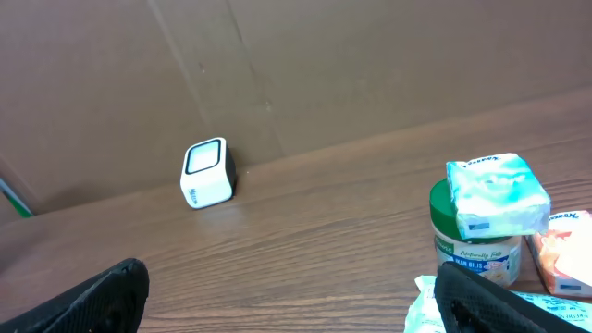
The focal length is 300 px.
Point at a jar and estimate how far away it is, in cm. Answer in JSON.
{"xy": [487, 255], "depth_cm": 21.6}
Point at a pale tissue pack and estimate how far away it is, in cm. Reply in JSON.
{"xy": [498, 194], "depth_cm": 19.9}
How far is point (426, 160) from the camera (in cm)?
46.3
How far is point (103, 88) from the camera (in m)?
0.651
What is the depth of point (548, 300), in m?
0.212
